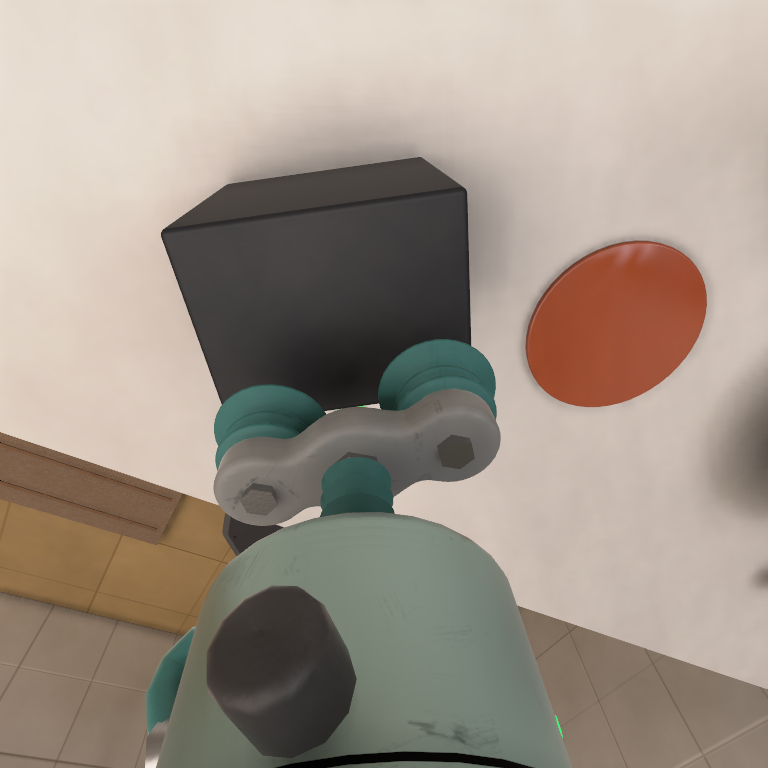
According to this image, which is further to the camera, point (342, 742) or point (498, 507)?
point (498, 507)

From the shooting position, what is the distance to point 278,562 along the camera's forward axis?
62 mm

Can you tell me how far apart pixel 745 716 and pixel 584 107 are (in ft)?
4.437

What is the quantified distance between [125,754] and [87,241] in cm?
168.6

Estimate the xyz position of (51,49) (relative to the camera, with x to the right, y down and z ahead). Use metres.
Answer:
(-0.129, -0.130, 0.183)

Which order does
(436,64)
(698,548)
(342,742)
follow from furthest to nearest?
(698,548) → (436,64) → (342,742)

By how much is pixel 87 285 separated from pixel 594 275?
0.254 meters

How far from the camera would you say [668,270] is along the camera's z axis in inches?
9.61

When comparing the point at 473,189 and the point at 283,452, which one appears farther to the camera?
the point at 473,189

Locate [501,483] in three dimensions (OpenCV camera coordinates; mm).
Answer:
(79, 67, 318)

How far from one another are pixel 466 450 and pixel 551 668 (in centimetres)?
170.1

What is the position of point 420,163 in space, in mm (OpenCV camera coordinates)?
(15, -89, 190)

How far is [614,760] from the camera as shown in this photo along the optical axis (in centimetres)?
120.6

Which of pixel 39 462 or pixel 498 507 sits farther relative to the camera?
pixel 39 462

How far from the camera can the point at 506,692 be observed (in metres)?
0.052

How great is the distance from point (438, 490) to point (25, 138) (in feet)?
0.927

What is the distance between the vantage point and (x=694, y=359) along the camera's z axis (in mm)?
278

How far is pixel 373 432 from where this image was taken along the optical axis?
10.6cm

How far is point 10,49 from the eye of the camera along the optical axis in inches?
7.16

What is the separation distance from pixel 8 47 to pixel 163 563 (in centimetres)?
156.0

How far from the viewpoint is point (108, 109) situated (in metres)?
0.194

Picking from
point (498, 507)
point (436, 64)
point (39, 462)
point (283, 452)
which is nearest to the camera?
point (283, 452)

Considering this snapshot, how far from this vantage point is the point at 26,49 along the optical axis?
7.17 inches
